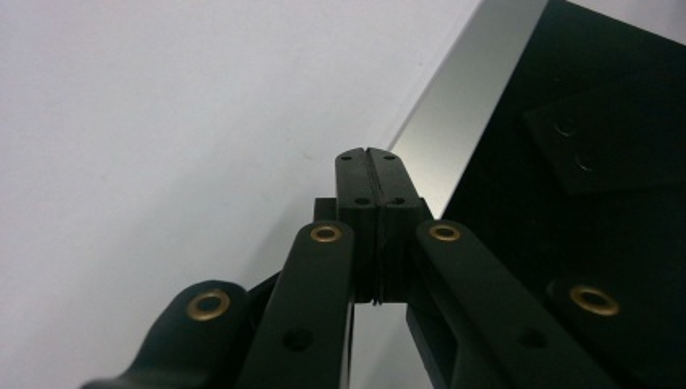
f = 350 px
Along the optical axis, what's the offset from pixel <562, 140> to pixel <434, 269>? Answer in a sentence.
That's about -7.4cm.
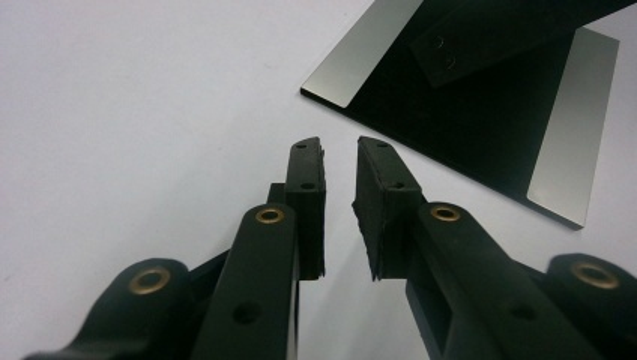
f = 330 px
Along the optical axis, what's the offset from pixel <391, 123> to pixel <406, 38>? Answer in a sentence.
That's about 3.6cm.
